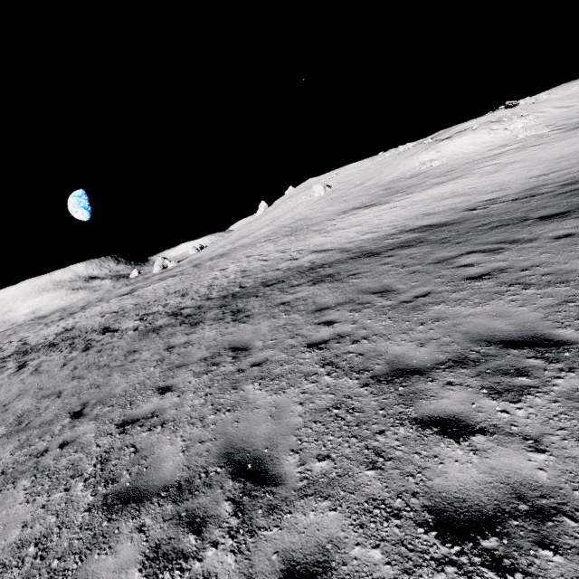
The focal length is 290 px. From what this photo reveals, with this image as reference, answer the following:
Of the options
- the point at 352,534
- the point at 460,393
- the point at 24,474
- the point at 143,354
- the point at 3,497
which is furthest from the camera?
the point at 143,354

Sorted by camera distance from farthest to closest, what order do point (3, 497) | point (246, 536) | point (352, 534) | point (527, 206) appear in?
point (527, 206), point (3, 497), point (246, 536), point (352, 534)

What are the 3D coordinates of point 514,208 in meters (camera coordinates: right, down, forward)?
(9.44, -3.40, 12.16)

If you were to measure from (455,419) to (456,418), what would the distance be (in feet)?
0.06

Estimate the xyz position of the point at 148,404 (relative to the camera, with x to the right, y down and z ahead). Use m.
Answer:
(-3.02, 2.48, 6.22)

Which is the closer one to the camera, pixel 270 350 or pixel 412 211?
pixel 270 350

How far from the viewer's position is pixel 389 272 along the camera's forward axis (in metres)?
9.48

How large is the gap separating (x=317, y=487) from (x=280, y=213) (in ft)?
193

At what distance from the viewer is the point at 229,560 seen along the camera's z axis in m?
2.64

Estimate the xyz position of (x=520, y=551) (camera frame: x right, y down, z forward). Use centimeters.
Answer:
(163, 185, 204)

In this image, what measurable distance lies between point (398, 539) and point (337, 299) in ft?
21.4

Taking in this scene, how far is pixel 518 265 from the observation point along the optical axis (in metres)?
6.62

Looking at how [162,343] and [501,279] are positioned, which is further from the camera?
[162,343]

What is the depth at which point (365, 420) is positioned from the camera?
12.2 ft

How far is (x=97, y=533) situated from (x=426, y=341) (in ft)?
17.3

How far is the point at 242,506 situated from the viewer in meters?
3.13

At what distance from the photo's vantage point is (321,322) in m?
7.36

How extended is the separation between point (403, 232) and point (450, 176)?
16432mm

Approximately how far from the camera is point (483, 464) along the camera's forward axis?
106 inches

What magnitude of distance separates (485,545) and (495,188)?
2090cm

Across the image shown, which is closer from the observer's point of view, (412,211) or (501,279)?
(501,279)

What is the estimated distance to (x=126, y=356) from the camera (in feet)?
34.7

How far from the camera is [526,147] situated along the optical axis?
26.4 meters
